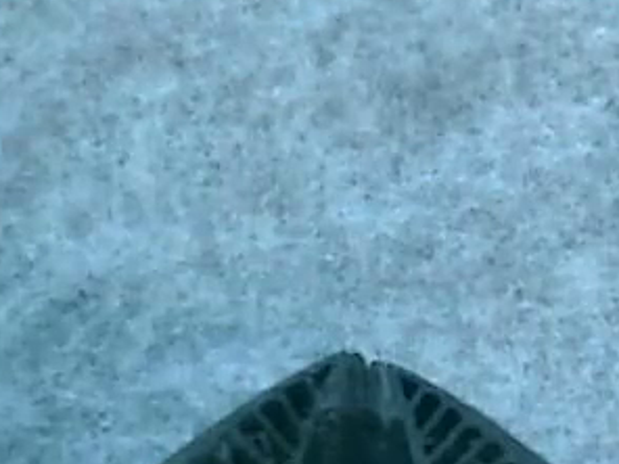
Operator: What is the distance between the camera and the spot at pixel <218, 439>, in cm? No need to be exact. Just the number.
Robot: 11
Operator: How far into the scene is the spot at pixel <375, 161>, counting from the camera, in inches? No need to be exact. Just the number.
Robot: 5
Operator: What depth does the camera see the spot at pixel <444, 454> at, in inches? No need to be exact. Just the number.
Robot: 4
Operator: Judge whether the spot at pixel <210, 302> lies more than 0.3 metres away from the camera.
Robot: No.
